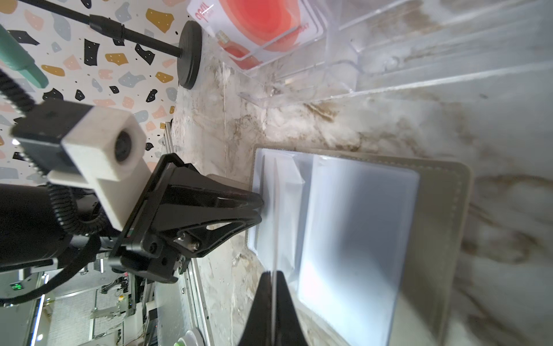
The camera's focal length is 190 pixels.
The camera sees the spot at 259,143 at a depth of 7.8 inches.
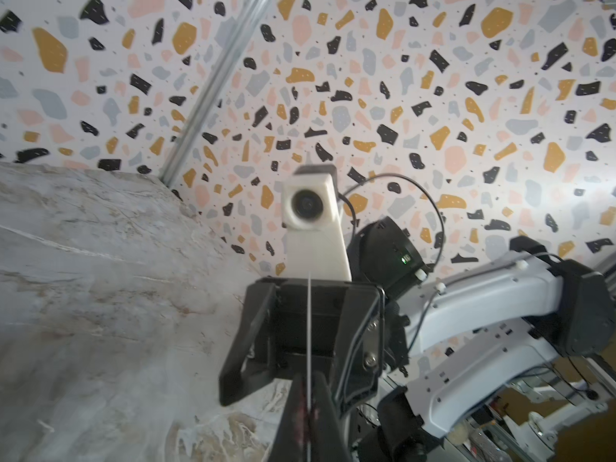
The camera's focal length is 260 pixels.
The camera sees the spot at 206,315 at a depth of 18.0 inches.
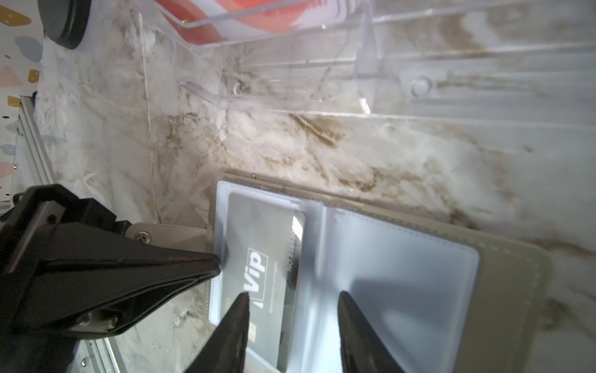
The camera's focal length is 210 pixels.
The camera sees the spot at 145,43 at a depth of 7.1 inches.
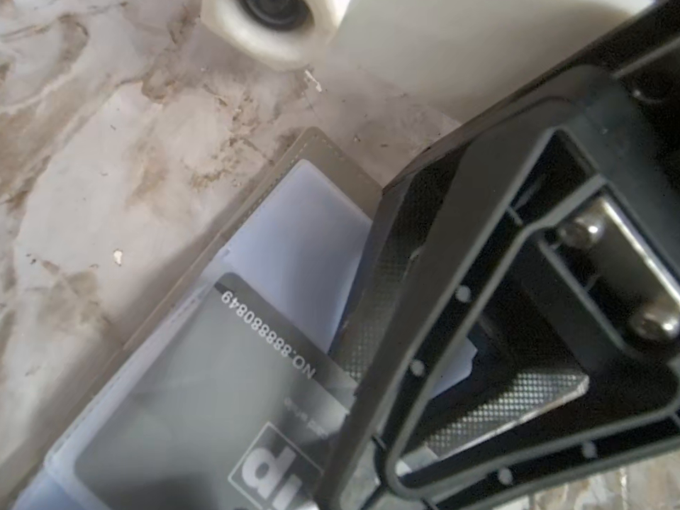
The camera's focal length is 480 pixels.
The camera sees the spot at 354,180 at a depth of 7.0 inches.
